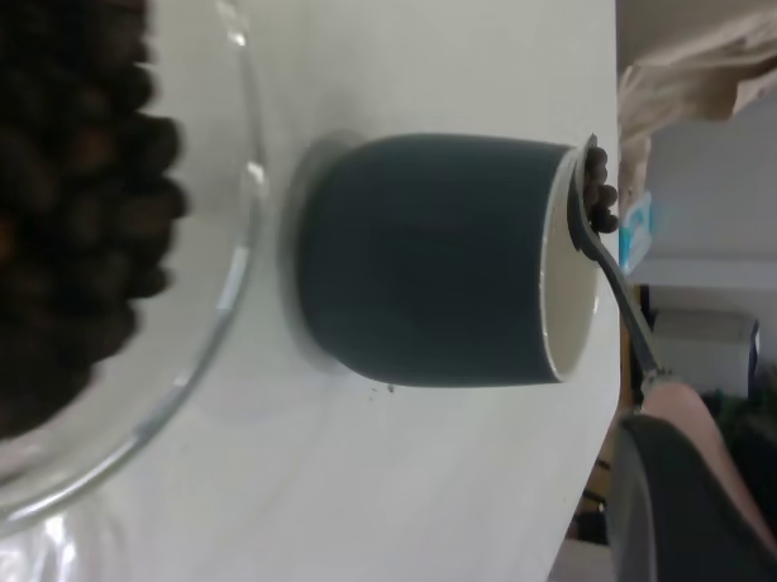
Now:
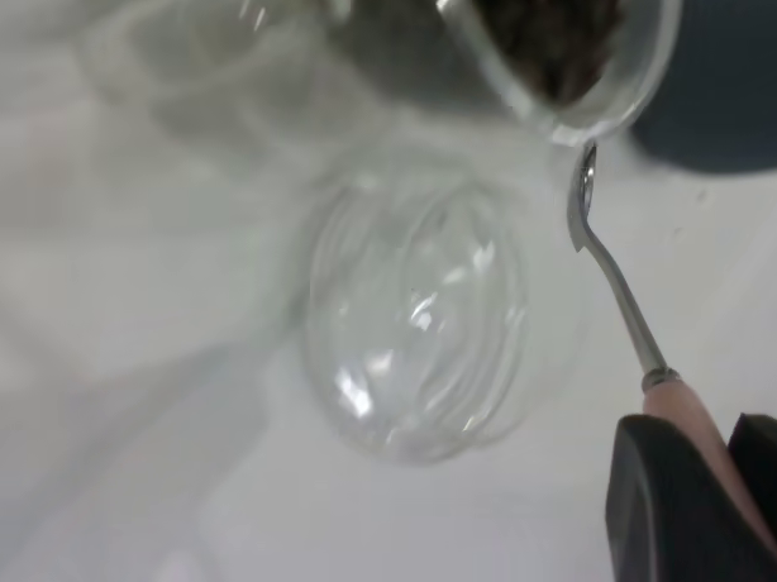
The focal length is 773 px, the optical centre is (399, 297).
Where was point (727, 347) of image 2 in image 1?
[413, 544]
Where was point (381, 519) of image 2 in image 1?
out of view
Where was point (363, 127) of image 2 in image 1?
out of view
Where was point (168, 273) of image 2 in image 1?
out of view
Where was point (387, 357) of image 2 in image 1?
out of view
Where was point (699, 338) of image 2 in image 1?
[379, 542]
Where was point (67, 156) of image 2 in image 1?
out of view
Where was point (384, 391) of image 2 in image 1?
out of view
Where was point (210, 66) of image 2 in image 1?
out of view
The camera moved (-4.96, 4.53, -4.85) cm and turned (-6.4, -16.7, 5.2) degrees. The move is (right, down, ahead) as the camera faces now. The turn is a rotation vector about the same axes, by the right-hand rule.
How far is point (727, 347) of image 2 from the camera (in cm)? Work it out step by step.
In image 1: (413, 544)
Lens distortion: small
Corrected for the turn = (413, 544) rotated by (6.4, 16.7, -5.2) degrees = (662, 449)
Shift in y = 449 - 347 = 102 px
Pixels from centre = 449 - 297 = 152 px
Depth = (focal length × move down - pixels from centre × move ahead) / shift = (773 × 4.53 - 152 × (-4.85)) / 102 = (3501.69 - (-737.2)) / 102 = 4238.89 / 102 = 41.6 cm
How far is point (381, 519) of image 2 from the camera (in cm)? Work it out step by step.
In image 1: out of view, so can't triangulate
Depth by eye ≈ 22.7 cm
